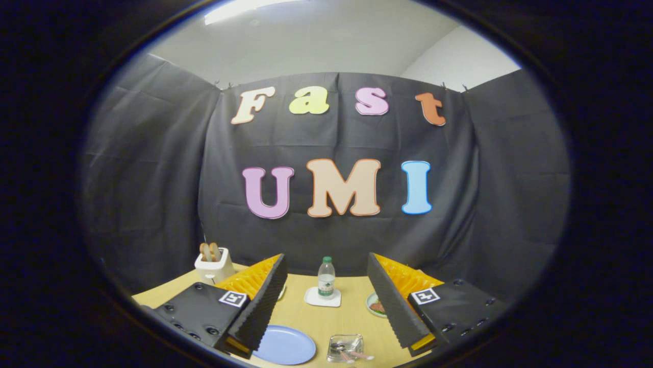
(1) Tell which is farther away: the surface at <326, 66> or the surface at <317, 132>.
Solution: The surface at <326, 66>
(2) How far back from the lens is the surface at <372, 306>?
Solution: 435 millimetres
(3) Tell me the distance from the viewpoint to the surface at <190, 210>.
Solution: 770 millimetres
